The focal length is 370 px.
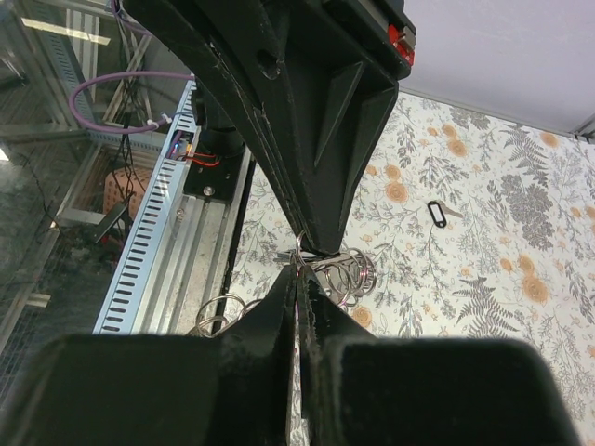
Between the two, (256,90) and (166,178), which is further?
(166,178)

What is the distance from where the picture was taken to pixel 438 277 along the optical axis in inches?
21.28

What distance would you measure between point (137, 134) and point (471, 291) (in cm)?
55.4

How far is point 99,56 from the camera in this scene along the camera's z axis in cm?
60.2

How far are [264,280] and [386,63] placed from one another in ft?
1.22

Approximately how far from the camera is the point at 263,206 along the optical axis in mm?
531

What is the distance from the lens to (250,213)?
52.2 centimetres

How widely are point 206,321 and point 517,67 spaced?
0.75 meters

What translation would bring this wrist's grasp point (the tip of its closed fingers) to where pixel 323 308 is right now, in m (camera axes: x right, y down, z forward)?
(0.007, 0.003, -0.052)

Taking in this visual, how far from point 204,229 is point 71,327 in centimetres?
19.1

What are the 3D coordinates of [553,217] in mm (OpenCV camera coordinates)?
(455, -17, 649)

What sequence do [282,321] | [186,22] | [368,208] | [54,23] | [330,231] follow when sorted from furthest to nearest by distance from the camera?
1. [54,23]
2. [368,208]
3. [330,231]
4. [186,22]
5. [282,321]

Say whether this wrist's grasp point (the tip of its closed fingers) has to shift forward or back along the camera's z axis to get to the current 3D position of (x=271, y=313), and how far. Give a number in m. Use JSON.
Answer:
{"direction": "back", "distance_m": 0.056}

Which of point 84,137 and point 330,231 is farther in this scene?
point 84,137

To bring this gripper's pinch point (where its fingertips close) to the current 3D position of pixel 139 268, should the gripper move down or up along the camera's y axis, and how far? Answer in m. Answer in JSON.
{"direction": "down", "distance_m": 0.034}

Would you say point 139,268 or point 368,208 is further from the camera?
point 368,208

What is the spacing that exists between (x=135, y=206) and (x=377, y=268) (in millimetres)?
348

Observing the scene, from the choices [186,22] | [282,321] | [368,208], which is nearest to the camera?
[282,321]

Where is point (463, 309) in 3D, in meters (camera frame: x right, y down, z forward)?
(0.236, 0.120, 0.525)

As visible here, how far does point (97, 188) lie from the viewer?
0.49 meters

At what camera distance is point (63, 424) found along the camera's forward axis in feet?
0.10

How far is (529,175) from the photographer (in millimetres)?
686

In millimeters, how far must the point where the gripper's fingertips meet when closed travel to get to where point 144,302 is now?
350

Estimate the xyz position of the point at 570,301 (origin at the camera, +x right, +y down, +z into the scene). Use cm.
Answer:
(43.0, 11.9, 57.3)

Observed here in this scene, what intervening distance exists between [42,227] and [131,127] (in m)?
0.19

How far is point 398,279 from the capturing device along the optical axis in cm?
52.5

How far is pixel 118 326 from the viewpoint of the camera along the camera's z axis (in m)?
0.42
